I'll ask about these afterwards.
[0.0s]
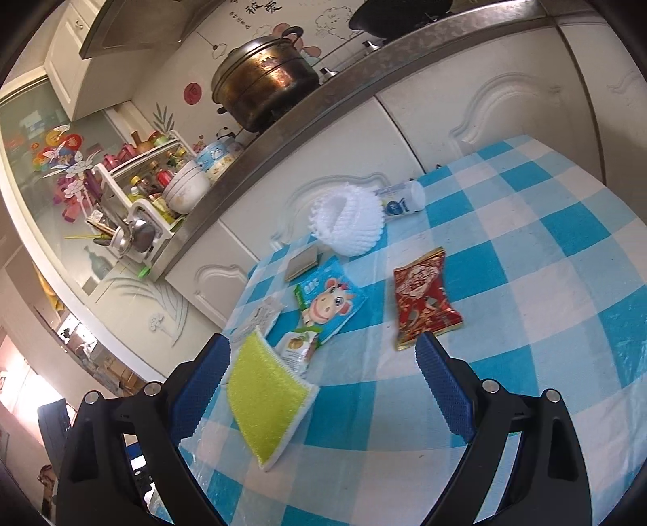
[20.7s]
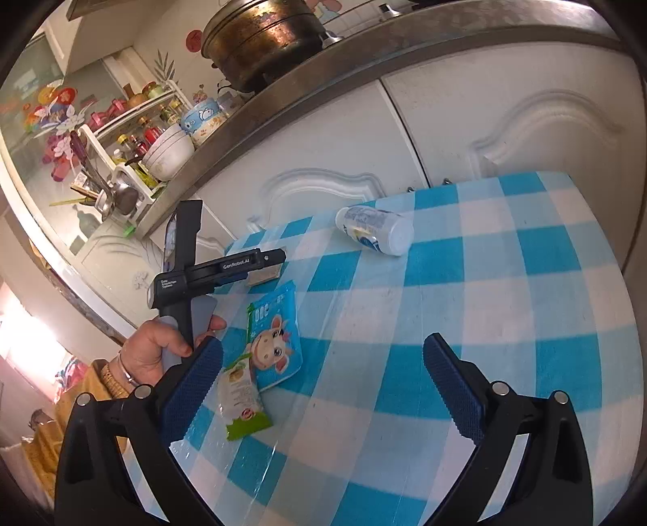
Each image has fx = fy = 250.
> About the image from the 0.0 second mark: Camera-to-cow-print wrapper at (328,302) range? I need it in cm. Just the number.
26.0
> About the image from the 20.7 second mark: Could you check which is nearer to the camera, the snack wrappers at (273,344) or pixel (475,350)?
pixel (475,350)
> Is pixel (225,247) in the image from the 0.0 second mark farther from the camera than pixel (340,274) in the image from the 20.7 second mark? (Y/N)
Y
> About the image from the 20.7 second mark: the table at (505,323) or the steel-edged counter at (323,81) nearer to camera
table
